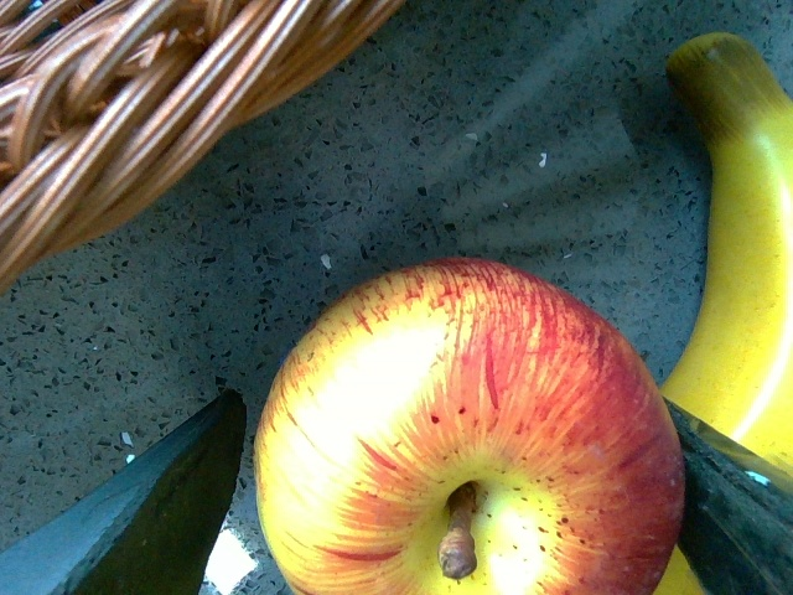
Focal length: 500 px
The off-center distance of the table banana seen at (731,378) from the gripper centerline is 0.067 m to the right.
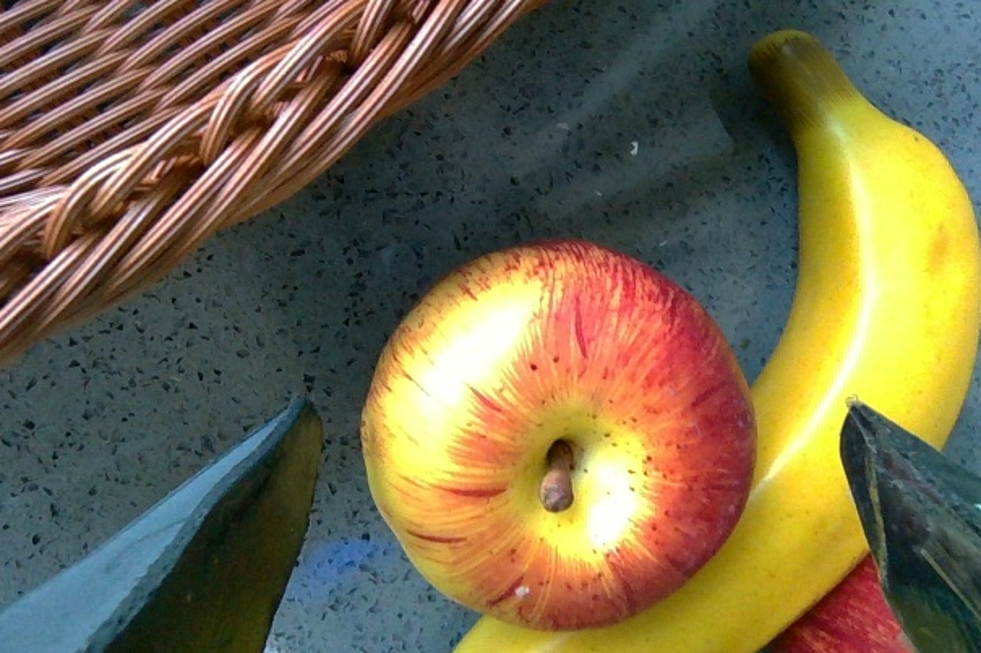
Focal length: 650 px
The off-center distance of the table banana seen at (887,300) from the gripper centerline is 0.075 m to the right.
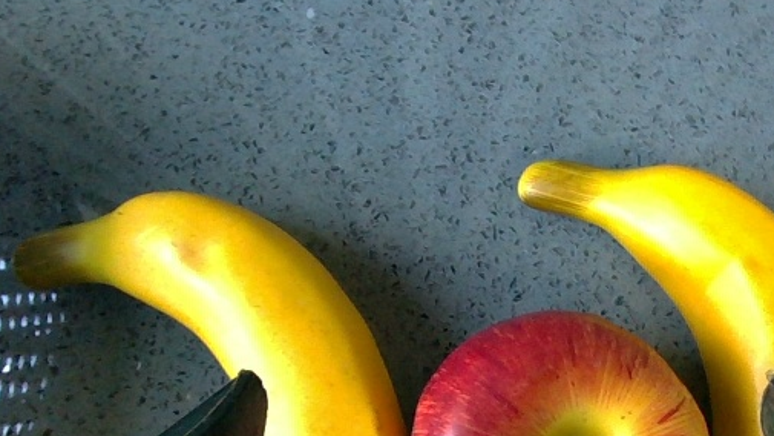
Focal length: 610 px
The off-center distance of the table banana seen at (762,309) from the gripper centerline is 0.076 m to the right.
